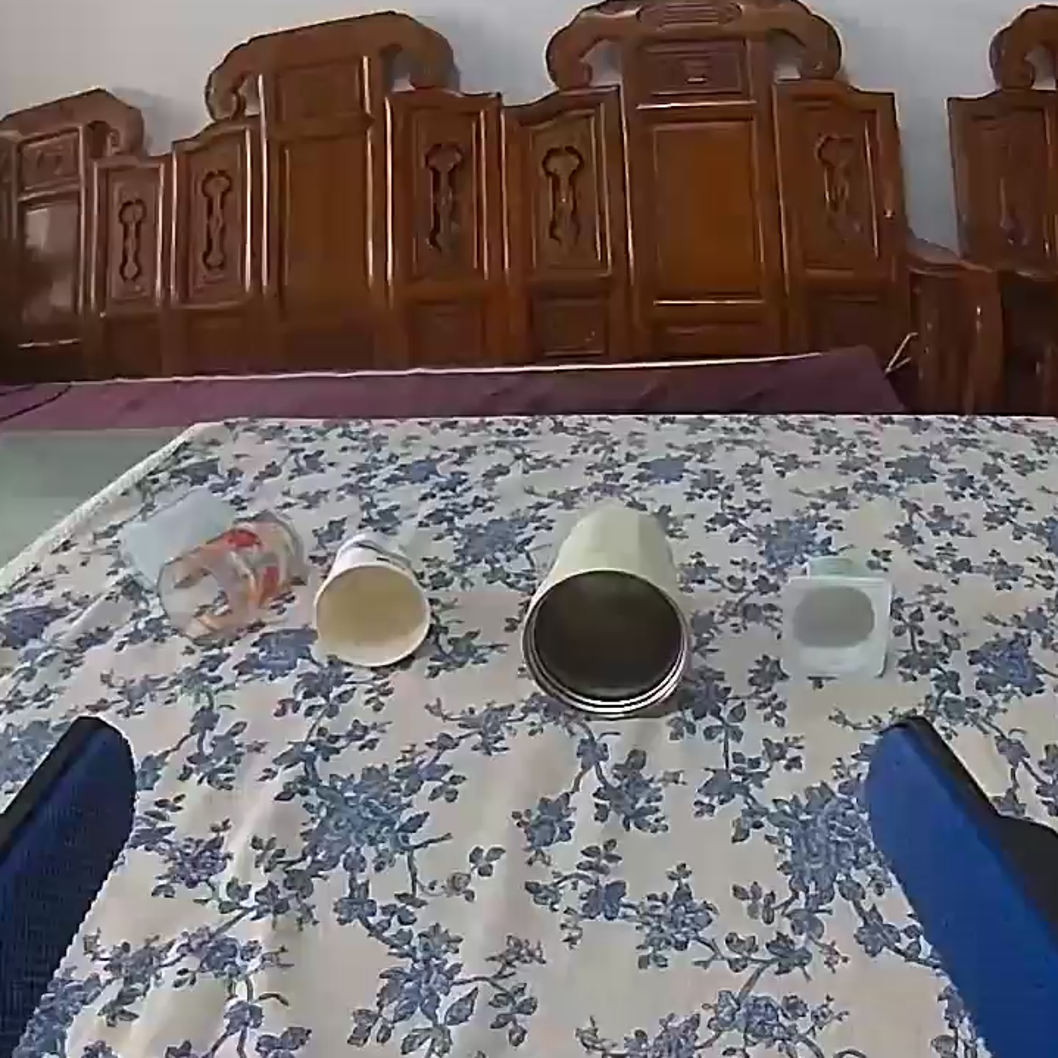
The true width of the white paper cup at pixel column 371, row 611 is 7.2 centimeters.
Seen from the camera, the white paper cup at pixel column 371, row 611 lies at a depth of 55.9 centimeters.
